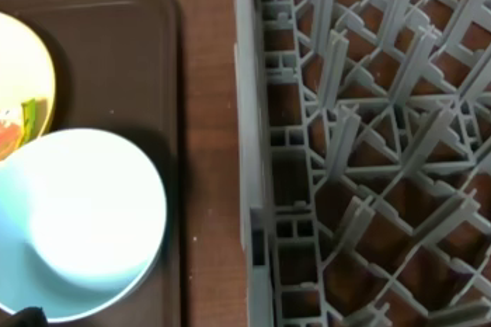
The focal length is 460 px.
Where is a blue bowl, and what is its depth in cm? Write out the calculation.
Pixel: (69, 211)
Edge pixels: (26, 145), (107, 307)
Span in pixels = √((107 - 26)² + (307 - 145)²) = 181 px
True span ≈ 11.3 cm
Distance = focal length × true span / span in pixels = 460 × 11.3 / 181 = 28.7 cm
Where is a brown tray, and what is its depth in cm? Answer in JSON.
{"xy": [104, 24], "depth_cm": 38.4}
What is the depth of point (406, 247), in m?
0.300
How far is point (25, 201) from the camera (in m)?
0.294
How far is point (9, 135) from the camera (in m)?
0.325
